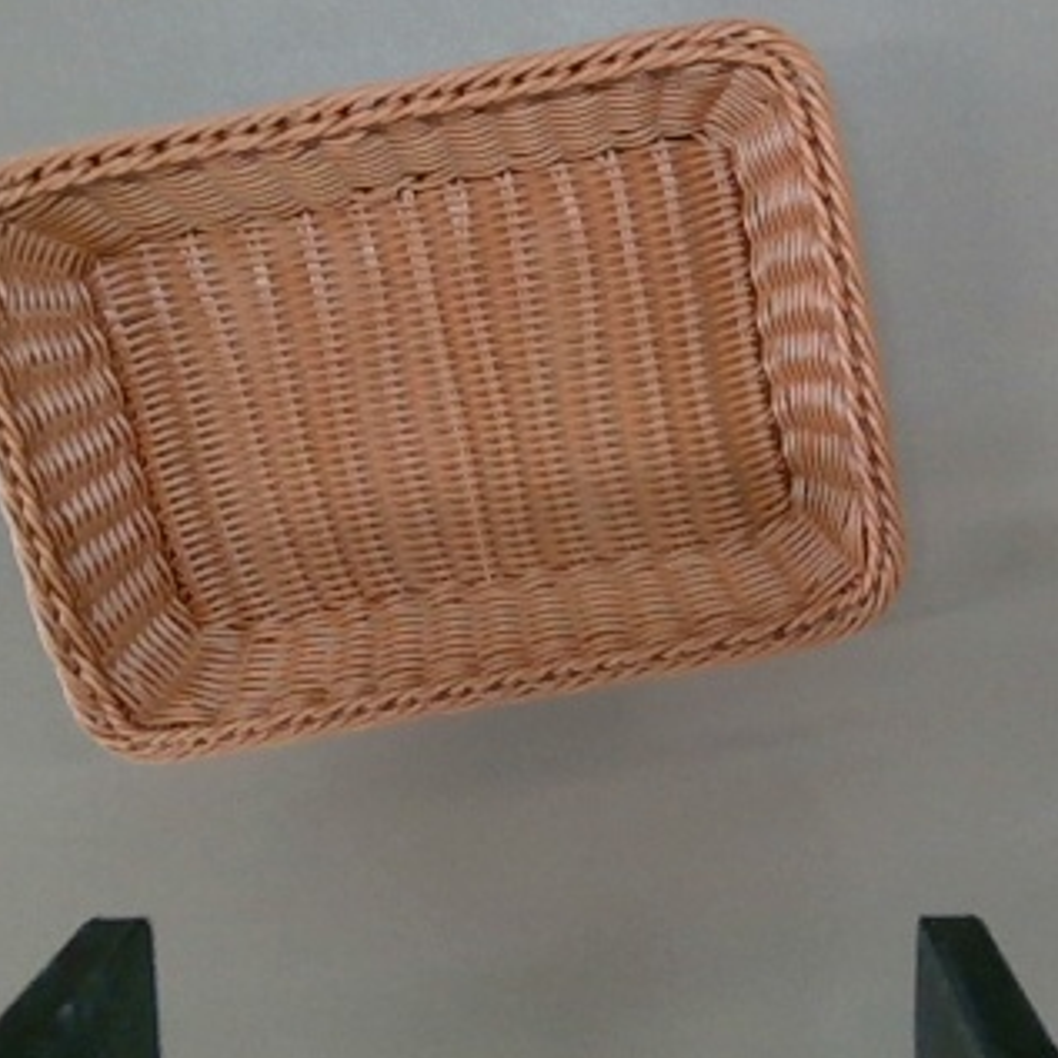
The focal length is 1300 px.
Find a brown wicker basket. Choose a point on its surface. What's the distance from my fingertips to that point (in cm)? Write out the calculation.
Where the fingertips would meet: at (539, 947), depth ~ 16.4 cm
Brown wicker basket: at (435, 392), depth ~ 55.0 cm
Forward = object depth - fingertip depth = 55.0 - 16.4 = 38.6 cm
Right of the fingertips ~ -6.8 cm
Down from the fingertips ~ -9.0 cm
Distance = sqrt(forward**2 + right**2 + down**2) = sqrt(38.6**2 + (-6.8)**2 + (-9.0)**2) = 40.2 cm
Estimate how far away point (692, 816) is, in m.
0.590
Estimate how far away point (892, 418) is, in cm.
55.8
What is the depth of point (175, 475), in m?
0.555
